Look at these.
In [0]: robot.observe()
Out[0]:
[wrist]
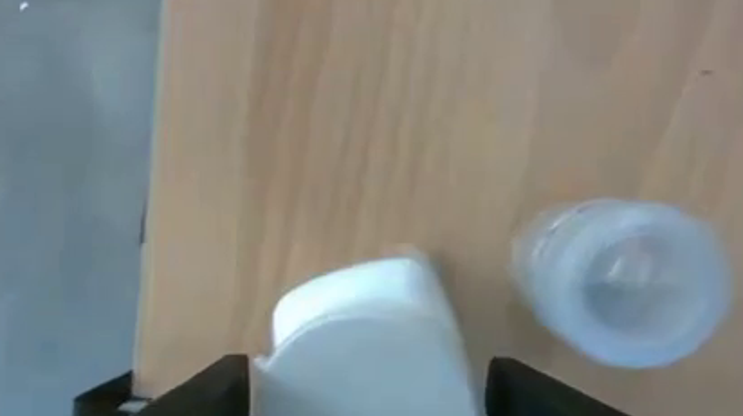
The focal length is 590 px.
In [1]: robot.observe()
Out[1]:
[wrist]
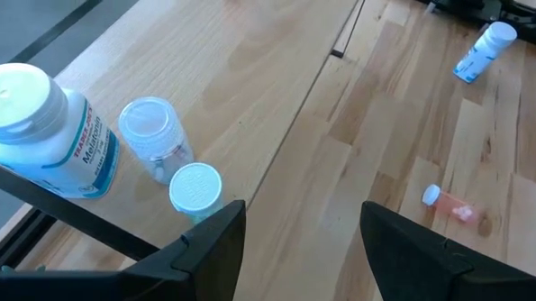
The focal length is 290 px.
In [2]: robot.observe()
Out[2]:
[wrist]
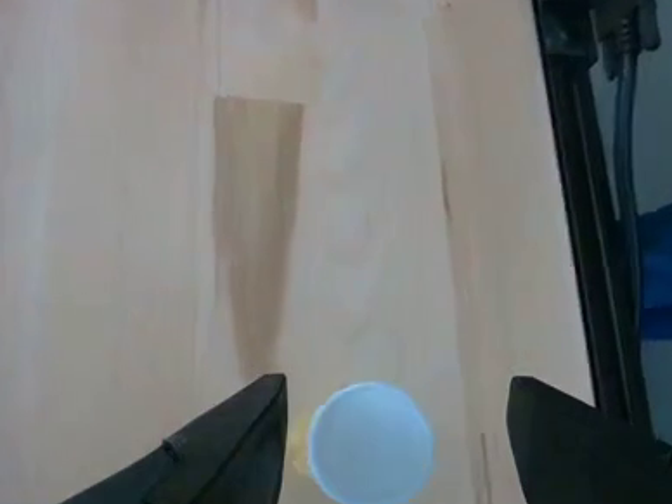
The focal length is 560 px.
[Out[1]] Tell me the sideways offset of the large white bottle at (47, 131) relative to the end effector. Around 5.0 inches to the left.
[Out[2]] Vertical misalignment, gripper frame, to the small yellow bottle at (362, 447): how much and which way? I'd say 0.4 inches down.
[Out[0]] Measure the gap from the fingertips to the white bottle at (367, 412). Distance is 0.6 inches.
